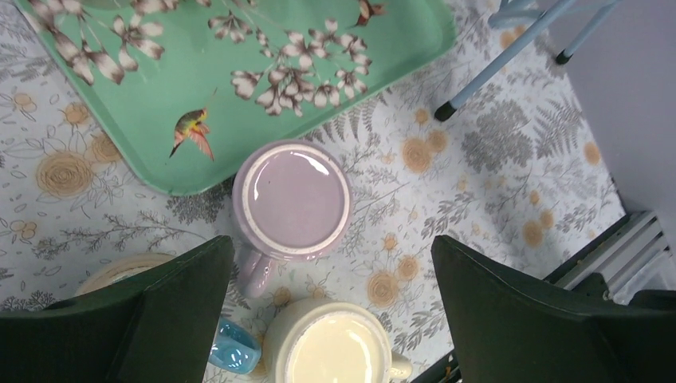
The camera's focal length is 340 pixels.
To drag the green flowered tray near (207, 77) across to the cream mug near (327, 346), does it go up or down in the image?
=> Down.
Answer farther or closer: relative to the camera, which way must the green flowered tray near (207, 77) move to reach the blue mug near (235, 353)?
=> Closer.
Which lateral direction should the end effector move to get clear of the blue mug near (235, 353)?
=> Right.
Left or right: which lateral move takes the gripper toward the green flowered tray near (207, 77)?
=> Left.
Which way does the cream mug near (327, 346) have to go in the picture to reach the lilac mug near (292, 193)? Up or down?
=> Up.
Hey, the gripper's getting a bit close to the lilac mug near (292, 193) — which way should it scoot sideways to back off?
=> Right.
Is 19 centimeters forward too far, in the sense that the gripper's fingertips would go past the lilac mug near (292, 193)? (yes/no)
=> Yes.
